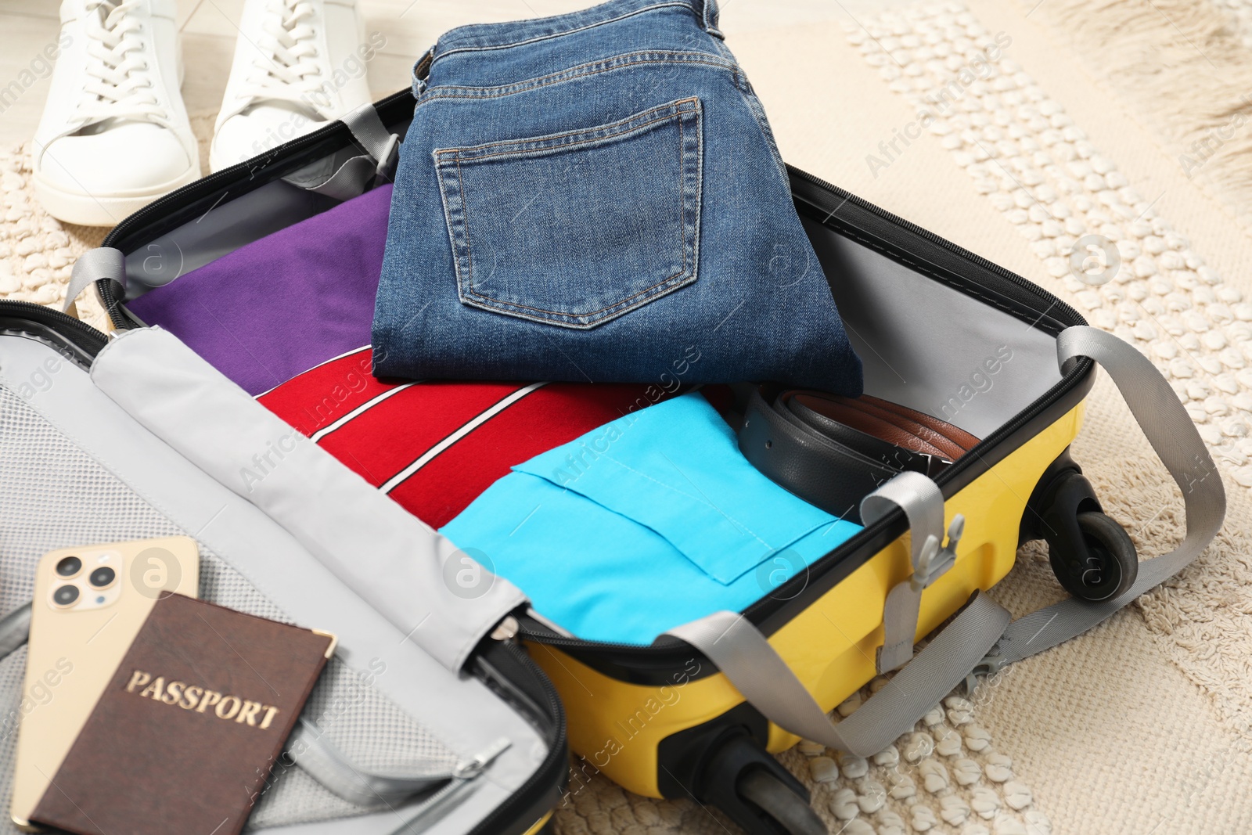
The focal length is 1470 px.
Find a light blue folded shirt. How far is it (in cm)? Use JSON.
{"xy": [644, 527], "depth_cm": 75.6}
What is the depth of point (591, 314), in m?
0.847
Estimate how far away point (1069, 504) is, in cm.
82.9
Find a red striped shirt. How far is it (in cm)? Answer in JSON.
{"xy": [442, 427], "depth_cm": 82.1}
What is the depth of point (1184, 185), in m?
1.174
